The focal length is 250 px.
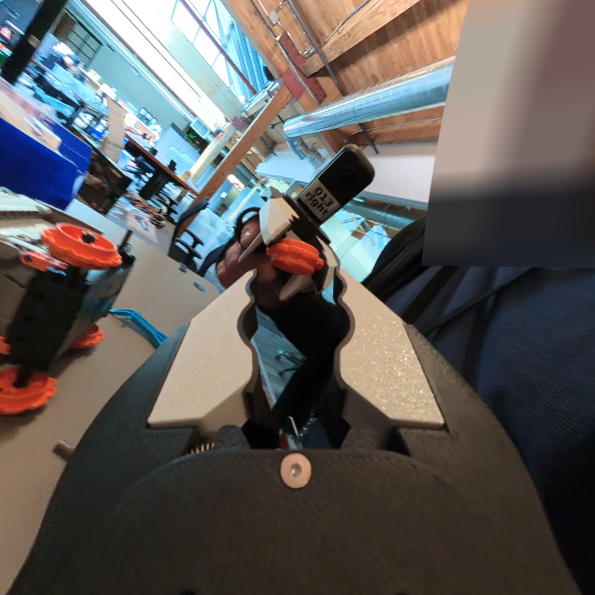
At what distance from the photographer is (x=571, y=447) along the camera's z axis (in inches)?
6.66

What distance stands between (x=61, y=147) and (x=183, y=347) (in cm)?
61.6

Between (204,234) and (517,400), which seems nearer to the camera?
(517,400)

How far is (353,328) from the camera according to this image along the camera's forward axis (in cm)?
9.1

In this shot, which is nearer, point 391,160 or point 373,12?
point 373,12

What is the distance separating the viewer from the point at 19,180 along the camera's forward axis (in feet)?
1.06

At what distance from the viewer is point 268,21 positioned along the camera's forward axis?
3099mm

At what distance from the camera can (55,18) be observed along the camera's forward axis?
36.17 inches

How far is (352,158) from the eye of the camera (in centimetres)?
24.9

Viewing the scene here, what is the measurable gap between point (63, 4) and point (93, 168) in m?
0.66

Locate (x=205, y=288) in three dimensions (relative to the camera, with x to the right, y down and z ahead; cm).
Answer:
(-23.3, -2.4, 63.2)

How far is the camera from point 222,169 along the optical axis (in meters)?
3.68

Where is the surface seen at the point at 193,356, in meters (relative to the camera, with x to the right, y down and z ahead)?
(-0.033, 0.019, 0.079)

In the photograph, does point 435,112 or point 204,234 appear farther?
point 204,234

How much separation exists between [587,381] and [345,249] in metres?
3.99

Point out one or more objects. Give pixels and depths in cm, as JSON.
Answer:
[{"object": "table", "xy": [154, 283], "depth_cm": 46.3}, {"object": "black model", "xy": [48, 306], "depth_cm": 16.7}]

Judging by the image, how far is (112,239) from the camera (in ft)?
1.58

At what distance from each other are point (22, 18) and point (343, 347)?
276.67 inches
